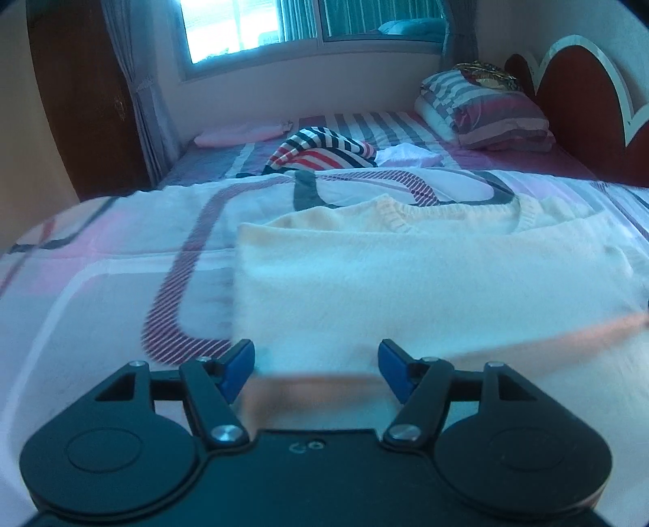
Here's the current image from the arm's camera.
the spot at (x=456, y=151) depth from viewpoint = 107 cm
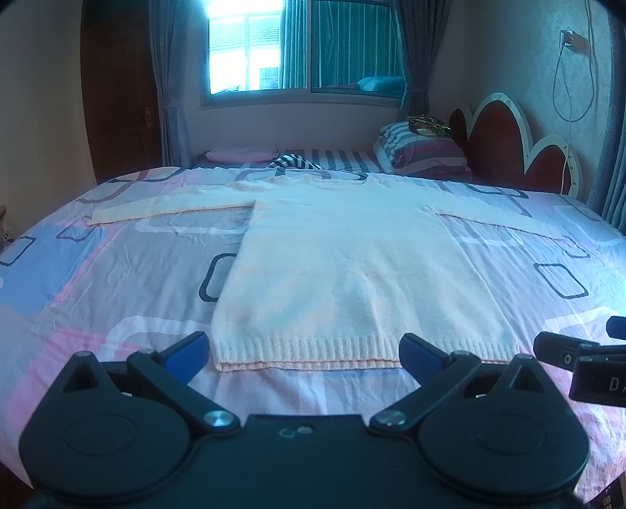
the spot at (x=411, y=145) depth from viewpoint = 158 cm
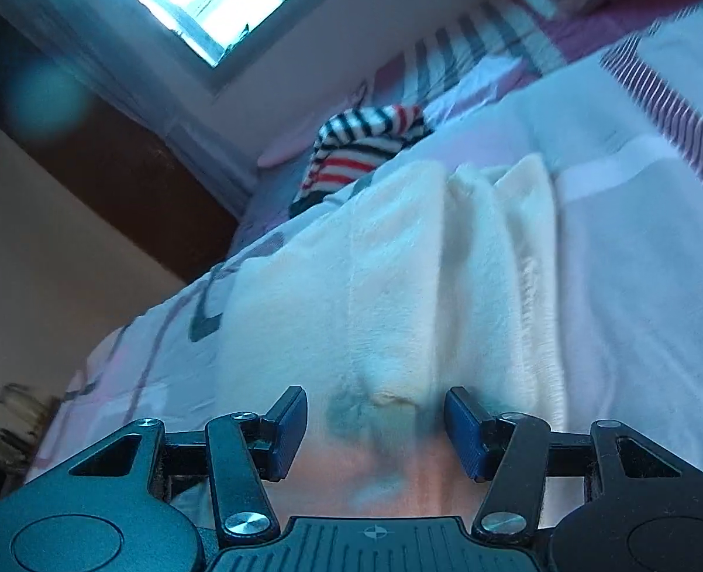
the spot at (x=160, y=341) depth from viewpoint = 52 cm
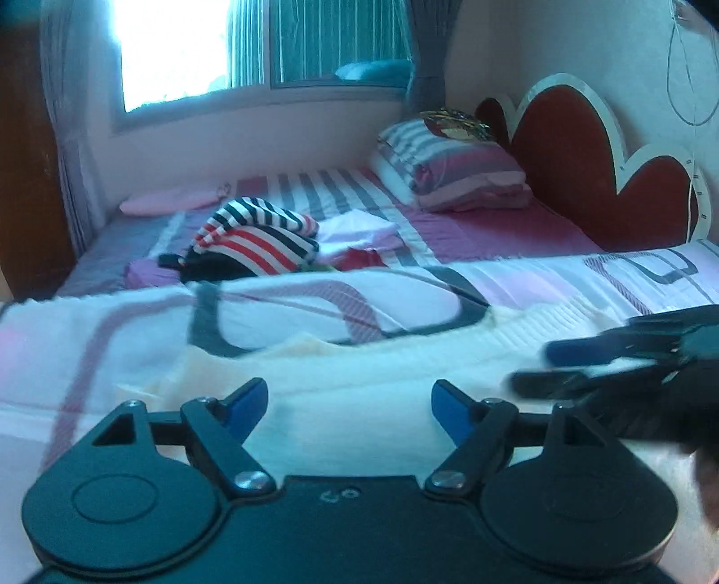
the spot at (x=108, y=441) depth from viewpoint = 7 cm
